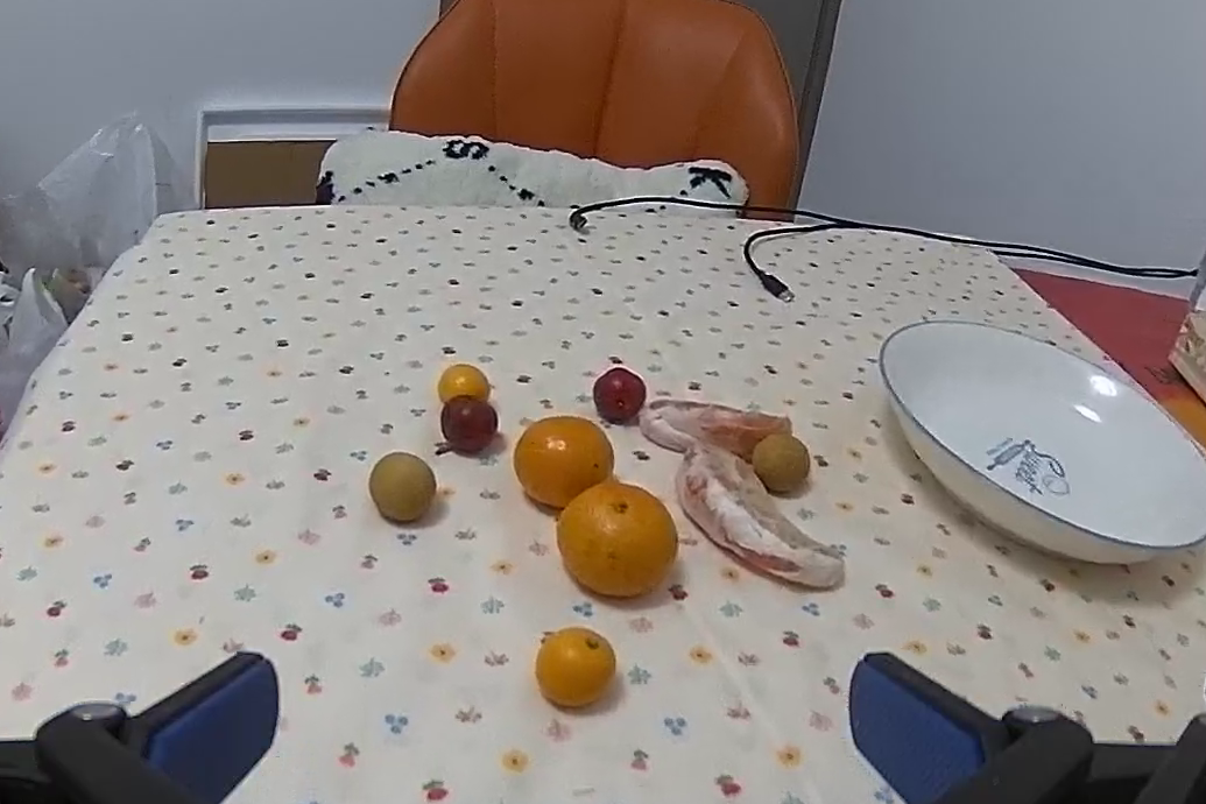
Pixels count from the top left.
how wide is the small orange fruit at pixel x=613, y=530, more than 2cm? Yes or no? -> Yes
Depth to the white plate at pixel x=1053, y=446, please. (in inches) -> 17.5in
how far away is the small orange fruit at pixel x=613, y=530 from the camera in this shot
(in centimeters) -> 30.1cm
